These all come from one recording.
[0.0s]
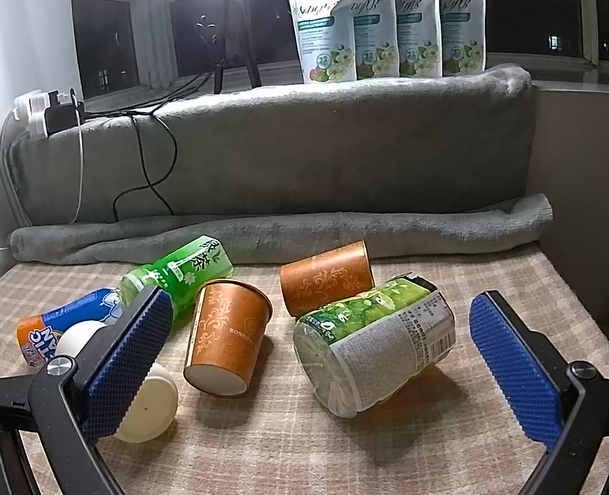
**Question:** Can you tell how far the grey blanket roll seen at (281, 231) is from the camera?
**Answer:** 17.2 inches

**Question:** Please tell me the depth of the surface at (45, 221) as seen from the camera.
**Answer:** 21.0 inches

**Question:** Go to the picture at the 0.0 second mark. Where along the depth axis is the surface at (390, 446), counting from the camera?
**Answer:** 8.8 inches

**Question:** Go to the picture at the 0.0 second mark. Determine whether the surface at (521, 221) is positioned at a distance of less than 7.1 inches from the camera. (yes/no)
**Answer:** No

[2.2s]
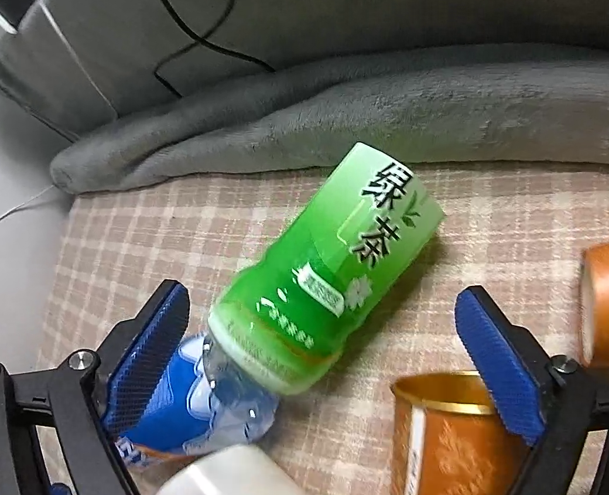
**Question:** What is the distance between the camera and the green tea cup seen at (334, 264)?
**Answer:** 6.0 inches

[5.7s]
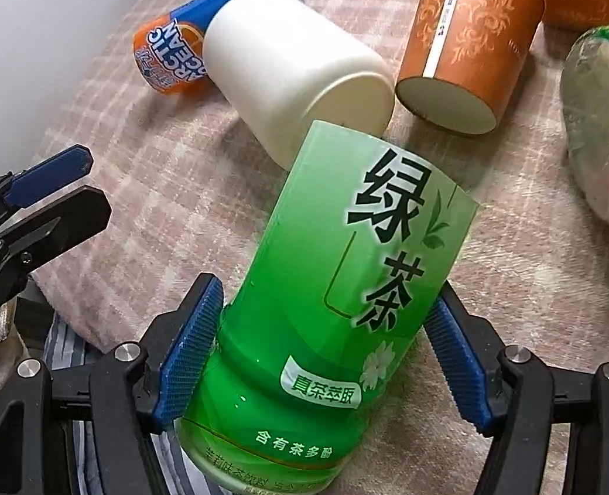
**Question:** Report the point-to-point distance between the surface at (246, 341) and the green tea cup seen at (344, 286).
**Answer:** 1.2 inches

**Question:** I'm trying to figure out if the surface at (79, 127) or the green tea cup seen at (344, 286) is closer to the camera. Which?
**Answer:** The green tea cup seen at (344, 286)

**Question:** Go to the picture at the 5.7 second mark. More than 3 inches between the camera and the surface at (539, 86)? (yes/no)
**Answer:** Yes

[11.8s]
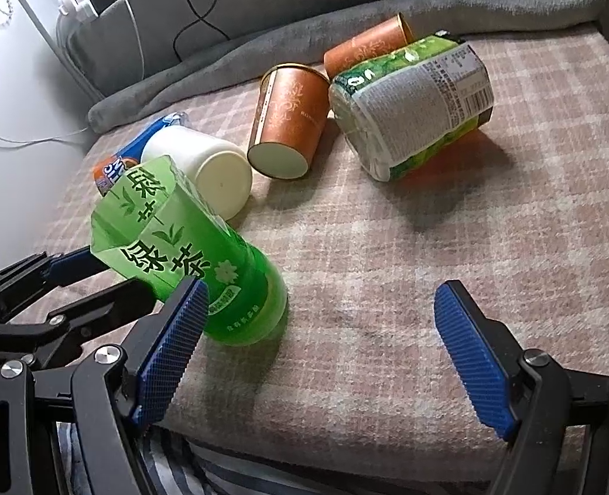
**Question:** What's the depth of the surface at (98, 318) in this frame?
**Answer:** 5.4 inches

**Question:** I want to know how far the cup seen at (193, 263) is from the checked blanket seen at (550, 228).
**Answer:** 8.1 inches

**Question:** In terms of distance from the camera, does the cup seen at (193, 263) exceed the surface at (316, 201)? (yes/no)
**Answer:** No

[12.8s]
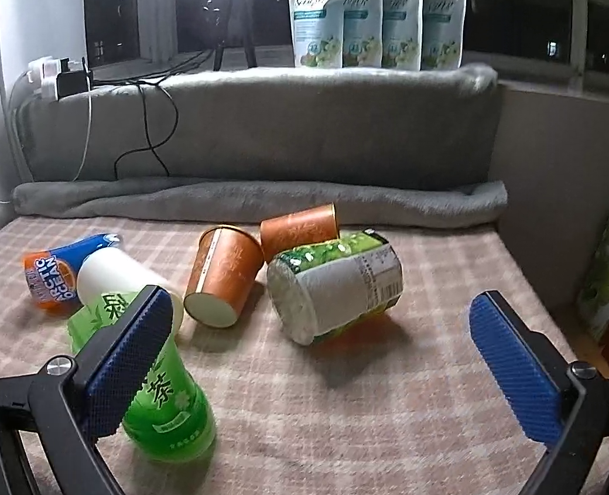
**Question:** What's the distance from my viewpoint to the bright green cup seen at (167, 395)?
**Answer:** 7.6 inches

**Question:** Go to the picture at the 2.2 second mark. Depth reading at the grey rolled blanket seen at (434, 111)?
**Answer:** 6.6 inches

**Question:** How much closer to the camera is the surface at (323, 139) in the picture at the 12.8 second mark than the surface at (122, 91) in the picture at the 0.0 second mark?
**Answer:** 20.0 inches

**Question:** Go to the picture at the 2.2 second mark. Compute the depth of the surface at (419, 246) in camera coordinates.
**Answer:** 6.5 inches

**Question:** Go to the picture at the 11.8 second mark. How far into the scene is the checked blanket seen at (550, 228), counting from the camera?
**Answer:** 7.3 inches

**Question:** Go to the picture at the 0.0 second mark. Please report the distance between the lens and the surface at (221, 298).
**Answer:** 11.7 inches

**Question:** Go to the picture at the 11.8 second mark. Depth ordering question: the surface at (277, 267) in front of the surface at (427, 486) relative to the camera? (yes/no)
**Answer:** No

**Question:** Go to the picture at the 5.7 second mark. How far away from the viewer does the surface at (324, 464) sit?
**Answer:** 3.8 inches

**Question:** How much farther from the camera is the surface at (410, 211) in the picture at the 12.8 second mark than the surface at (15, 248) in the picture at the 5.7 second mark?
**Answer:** 14.0 inches

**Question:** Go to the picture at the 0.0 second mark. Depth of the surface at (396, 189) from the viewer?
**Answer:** 17.2 inches

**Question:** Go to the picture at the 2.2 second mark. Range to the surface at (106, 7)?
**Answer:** 6.9 inches

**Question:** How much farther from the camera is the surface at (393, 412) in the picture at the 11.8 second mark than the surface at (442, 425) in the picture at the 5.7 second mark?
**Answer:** 1.5 inches

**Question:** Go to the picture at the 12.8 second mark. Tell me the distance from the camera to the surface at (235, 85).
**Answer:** 17.8 inches

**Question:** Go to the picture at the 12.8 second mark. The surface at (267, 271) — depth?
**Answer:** 12.7 inches

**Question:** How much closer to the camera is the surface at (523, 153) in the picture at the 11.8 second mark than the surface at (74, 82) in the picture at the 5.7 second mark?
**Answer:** 8.3 inches

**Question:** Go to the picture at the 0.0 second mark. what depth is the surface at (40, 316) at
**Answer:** 11.3 inches

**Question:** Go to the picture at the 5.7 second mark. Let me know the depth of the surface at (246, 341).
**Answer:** 3.7 inches

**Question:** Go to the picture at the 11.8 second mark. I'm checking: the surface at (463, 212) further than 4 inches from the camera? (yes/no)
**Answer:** Yes

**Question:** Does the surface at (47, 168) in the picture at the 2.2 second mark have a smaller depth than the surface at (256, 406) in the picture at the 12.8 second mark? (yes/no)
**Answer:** No

